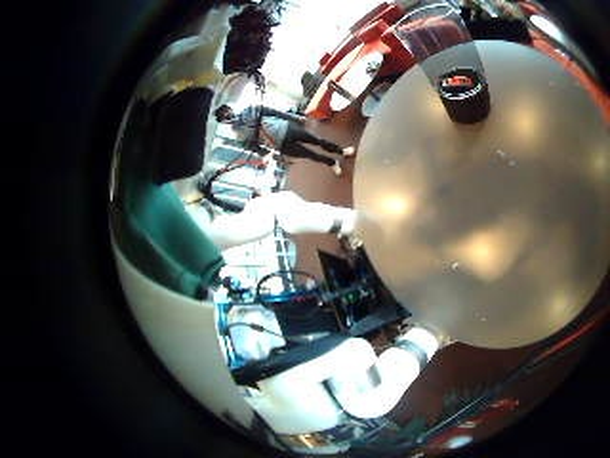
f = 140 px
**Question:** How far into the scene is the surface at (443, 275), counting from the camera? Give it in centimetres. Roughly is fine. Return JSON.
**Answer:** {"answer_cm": 27}

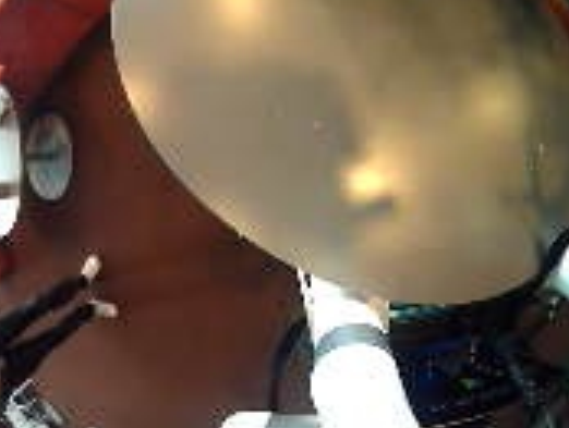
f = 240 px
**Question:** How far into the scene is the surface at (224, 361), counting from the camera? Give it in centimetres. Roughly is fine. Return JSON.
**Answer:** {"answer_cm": 124}

